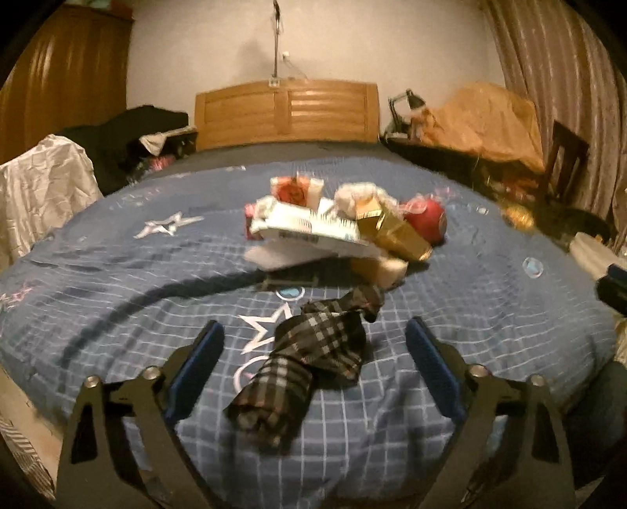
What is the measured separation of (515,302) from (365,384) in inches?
7.43

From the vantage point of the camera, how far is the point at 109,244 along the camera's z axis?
1.040 ft

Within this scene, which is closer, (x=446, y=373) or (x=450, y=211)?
(x=446, y=373)

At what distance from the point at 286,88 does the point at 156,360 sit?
194.8cm

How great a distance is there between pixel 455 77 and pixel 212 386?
246.4 cm

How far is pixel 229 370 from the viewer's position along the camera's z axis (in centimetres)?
14.1

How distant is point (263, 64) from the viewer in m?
1.399

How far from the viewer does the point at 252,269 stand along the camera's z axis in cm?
24.3

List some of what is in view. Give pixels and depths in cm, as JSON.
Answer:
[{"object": "red round package", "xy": [425, 221], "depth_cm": 29.7}, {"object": "white flat pack", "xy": [310, 231], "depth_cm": 21.9}, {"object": "gold box", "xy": [392, 231], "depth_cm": 22.8}, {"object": "crumpled black-and-white plaid cloth", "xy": [314, 352], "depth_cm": 12.9}]

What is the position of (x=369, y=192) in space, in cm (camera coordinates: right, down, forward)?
(6.6, -8.1, 28.4)

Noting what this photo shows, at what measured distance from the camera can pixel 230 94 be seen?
4.902 feet

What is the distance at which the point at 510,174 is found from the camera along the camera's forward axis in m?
1.083

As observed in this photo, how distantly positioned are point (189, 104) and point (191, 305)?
2110 millimetres

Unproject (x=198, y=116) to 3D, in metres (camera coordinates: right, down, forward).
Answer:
(-0.966, -1.177, 1.552)

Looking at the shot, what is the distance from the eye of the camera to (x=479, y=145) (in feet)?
3.686

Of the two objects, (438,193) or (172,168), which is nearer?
(438,193)

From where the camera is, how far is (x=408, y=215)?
1.004 feet

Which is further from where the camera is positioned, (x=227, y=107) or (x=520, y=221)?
(x=227, y=107)
